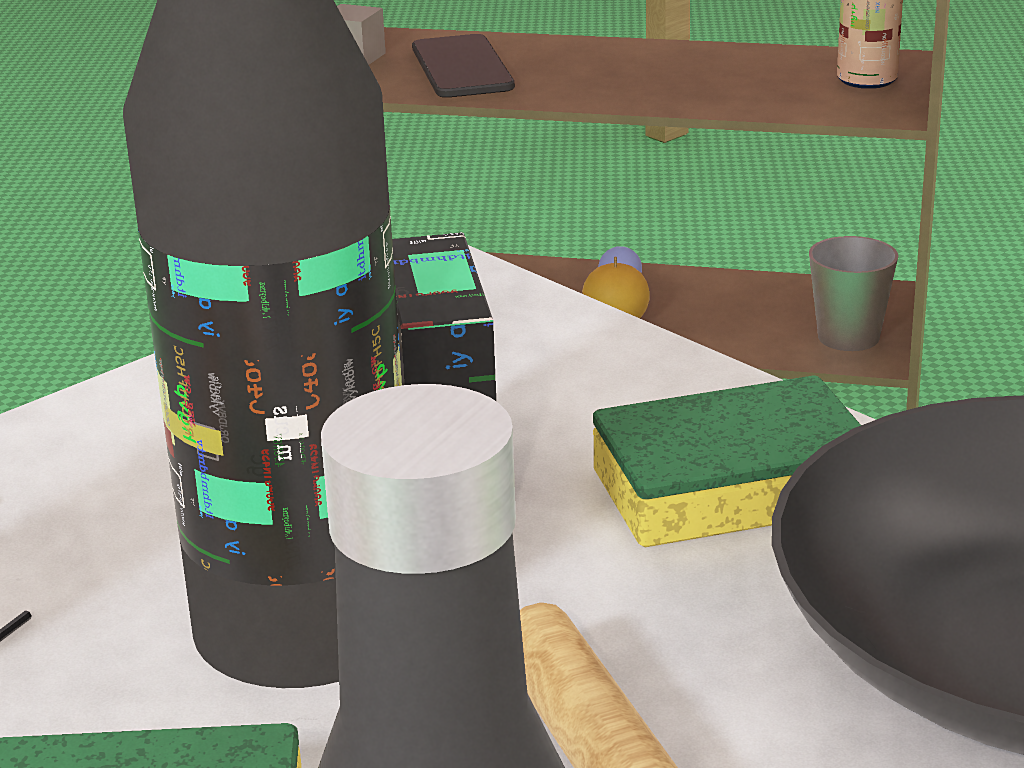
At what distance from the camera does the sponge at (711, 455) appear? 69.4 cm.
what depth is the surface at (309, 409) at 57.9 cm.
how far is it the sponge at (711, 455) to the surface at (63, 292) 192.4 cm.
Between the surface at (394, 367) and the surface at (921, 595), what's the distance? 19.7 cm.
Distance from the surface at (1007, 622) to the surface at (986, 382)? 161.8 cm.
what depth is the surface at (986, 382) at 220.9 cm.
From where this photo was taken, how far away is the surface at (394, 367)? 60.3 cm.
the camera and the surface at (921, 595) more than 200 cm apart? No.
